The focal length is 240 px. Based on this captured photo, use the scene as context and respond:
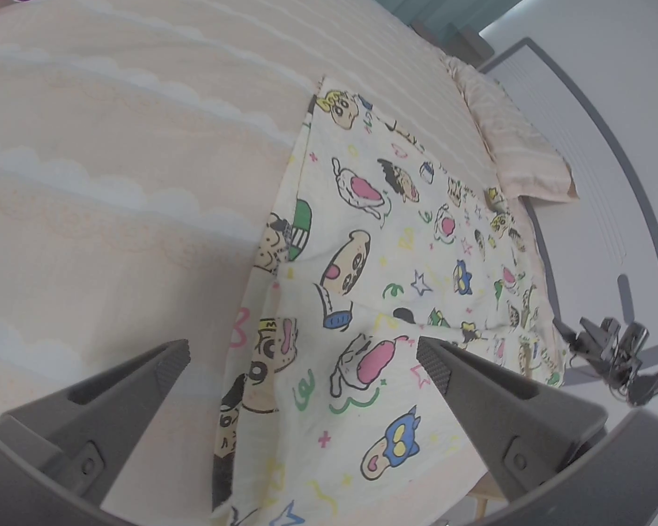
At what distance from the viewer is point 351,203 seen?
17.2cm

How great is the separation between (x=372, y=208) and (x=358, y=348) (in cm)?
10.4

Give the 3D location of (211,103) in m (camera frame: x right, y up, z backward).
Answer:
(-0.074, 0.100, -0.122)

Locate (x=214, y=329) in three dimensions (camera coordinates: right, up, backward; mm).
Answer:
(-51, -31, -102)

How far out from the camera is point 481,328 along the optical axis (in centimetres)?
24.9

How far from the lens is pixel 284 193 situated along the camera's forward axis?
139mm

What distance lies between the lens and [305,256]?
0.442ft

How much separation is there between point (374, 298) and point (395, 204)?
0.091 m

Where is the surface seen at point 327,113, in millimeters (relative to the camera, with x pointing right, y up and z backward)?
(1, 127, -182)

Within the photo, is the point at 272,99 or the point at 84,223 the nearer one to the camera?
the point at 84,223

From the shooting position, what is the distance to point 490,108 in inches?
24.89

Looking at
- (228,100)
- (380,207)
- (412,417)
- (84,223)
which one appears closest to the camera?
(84,223)

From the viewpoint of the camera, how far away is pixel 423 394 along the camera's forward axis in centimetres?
16.3

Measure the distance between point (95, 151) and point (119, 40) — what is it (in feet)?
0.336

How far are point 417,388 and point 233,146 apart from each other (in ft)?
0.656

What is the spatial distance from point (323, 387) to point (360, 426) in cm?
3.6

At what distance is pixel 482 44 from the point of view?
0.921 m

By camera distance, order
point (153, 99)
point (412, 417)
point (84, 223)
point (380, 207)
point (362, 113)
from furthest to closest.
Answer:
point (362, 113) → point (380, 207) → point (412, 417) → point (153, 99) → point (84, 223)

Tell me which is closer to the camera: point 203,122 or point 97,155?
point 97,155

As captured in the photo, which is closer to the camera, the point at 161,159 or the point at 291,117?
the point at 161,159

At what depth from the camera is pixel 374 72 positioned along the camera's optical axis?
289mm

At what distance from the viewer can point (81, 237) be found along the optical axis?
0.235 feet

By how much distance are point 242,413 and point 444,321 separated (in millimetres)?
182
